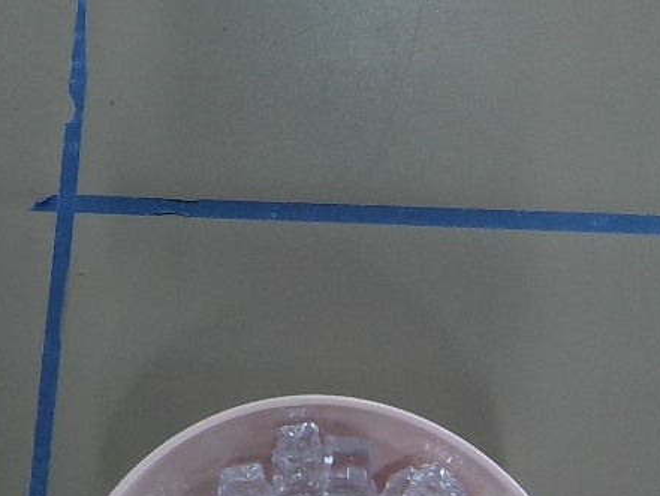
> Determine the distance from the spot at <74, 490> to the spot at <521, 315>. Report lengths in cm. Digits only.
25.0
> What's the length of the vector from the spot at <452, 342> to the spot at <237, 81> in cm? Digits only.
18.2
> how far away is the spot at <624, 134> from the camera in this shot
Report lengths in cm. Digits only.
38.0
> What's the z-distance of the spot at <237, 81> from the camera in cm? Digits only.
38.1
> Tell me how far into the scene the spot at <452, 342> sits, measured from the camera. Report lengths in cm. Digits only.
36.5
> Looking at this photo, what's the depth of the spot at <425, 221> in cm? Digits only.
37.2
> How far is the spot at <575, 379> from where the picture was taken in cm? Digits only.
36.3
